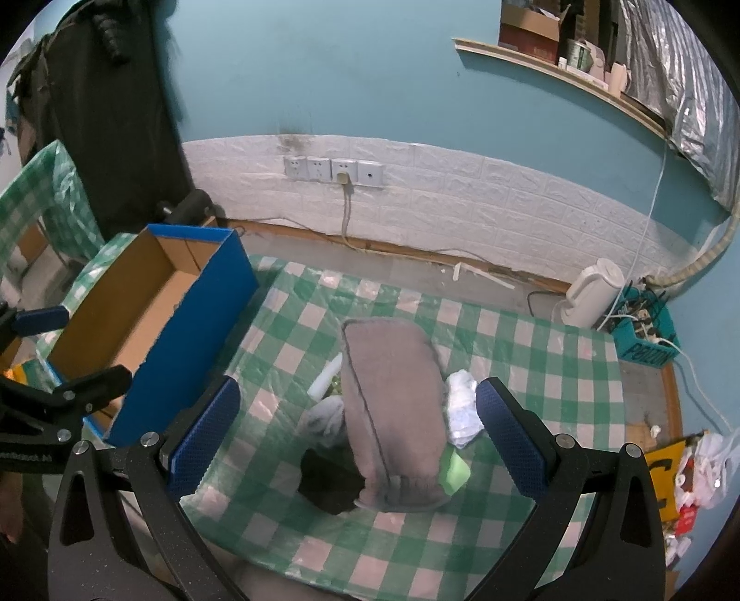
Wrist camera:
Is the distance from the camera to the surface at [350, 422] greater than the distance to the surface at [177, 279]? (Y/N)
N
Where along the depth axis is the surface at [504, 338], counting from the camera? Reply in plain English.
Approximately 0.362 meters.
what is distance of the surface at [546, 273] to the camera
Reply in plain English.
That's 0.858 meters.
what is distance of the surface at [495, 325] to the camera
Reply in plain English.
The surface at [495, 325] sits about 0.370 meters away.
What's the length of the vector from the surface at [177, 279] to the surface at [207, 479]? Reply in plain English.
It's about 0.361 meters.
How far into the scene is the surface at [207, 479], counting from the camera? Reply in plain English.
Somewhere near 0.239 meters.
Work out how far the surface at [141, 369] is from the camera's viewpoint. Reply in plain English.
0.215 meters, roughly.
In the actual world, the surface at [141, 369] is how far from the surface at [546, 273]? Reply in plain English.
About 1.106 meters apart.
